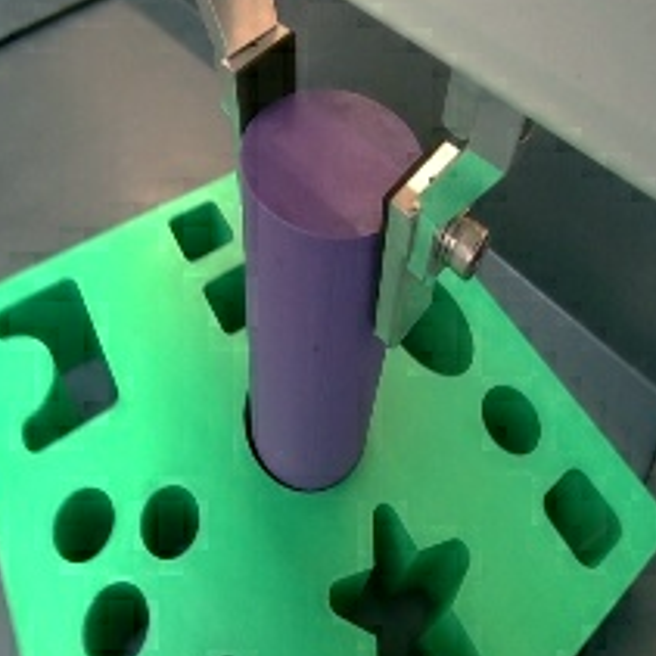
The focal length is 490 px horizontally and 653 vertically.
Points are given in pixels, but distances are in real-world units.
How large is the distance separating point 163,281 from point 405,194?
0.498 ft

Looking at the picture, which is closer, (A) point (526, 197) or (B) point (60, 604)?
(B) point (60, 604)

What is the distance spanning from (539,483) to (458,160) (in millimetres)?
135

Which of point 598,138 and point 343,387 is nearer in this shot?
point 598,138

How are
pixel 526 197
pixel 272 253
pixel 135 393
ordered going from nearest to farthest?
pixel 272 253, pixel 135 393, pixel 526 197

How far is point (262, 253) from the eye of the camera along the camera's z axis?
0.126m

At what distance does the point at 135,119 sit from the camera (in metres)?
0.361

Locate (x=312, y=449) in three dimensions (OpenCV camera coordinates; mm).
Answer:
(-6, 31, 166)

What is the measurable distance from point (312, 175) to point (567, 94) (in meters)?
0.065

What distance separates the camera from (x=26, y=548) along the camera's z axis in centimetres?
16.4

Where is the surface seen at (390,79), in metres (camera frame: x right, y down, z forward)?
(0.042, -0.127, 0.338)

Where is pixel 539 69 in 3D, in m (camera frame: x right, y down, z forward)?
(0.031, -0.028, 0.074)

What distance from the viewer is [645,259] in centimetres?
28.1

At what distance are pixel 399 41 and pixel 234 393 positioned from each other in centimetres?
21.7

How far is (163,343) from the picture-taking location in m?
0.213

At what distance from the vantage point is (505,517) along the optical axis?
19.5 cm

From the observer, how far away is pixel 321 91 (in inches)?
5.63

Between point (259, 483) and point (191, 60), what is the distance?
0.317 meters

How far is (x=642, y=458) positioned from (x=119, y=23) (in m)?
0.461

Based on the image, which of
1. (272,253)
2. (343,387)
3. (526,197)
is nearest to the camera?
(272,253)

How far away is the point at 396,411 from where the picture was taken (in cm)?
21.2

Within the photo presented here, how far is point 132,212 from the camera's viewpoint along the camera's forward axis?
0.317 meters

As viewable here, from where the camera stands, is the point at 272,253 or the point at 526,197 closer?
the point at 272,253
